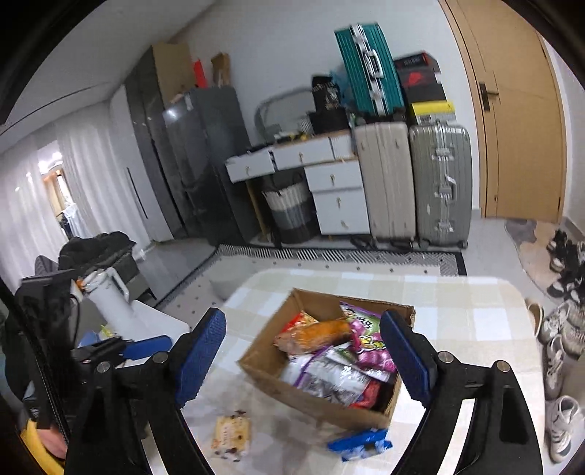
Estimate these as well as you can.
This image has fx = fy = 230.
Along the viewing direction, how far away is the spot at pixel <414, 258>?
It's about 1.44 metres away.
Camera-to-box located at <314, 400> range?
Roughly 0.22 metres.
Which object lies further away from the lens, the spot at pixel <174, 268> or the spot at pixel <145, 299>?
It's the spot at pixel <174, 268>.
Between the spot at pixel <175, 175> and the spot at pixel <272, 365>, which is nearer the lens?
The spot at pixel <272, 365> is closer to the camera.
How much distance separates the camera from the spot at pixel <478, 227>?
Looks like 1.51 metres.
